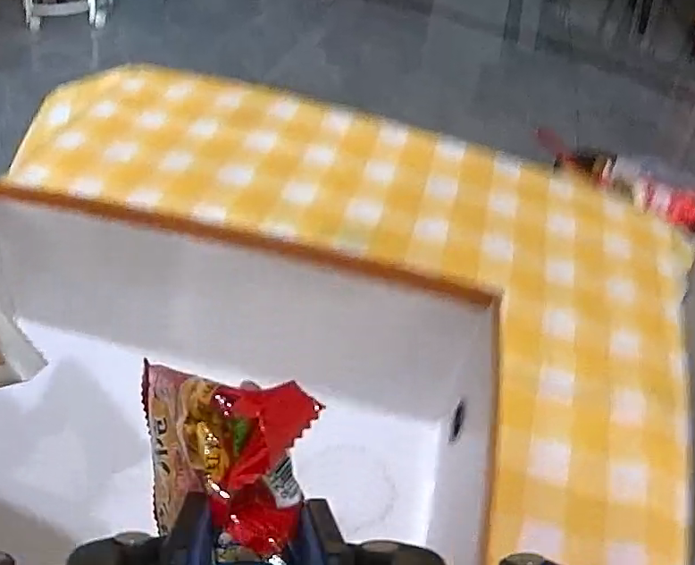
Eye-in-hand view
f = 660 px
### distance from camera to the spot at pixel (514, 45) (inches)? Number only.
79.8

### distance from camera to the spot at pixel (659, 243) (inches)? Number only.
23.5

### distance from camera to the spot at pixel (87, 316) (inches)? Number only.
15.6

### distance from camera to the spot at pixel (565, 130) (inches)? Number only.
65.2

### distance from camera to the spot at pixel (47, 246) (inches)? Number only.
14.3

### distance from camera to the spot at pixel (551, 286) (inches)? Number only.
20.4

